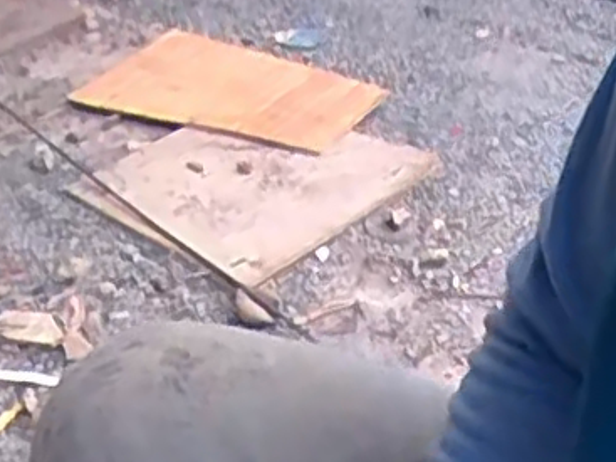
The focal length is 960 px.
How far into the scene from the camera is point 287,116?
1538 millimetres

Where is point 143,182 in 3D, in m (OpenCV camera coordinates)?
(-0.241, -0.071, 1.401)

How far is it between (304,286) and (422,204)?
0.23 metres

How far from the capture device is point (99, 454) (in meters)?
0.40

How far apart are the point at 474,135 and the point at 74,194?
24.23 inches

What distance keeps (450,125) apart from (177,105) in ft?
1.46

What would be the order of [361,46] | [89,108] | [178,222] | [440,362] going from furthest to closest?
[361,46]
[89,108]
[178,222]
[440,362]

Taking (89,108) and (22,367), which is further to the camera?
(89,108)

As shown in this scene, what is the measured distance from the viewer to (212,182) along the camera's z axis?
4.585 ft

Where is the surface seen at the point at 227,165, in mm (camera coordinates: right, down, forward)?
(-120, -97, 1429)

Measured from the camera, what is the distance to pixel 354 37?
187.5 cm

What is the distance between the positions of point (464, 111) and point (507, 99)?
8.5 cm

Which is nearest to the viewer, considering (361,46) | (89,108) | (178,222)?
(178,222)

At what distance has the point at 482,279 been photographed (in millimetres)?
1212

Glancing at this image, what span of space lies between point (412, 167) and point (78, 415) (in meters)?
1.05

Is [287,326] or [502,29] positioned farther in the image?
[502,29]

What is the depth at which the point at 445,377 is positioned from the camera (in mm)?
1073

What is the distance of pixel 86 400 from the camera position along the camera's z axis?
413 millimetres

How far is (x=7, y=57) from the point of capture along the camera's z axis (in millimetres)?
1787

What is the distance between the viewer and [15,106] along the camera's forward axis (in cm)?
164.6

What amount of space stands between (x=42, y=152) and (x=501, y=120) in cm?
72.7

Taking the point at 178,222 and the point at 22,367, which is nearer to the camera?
the point at 22,367

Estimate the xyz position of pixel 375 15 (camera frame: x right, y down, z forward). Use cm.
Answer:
(13.8, -44.3, 200.5)
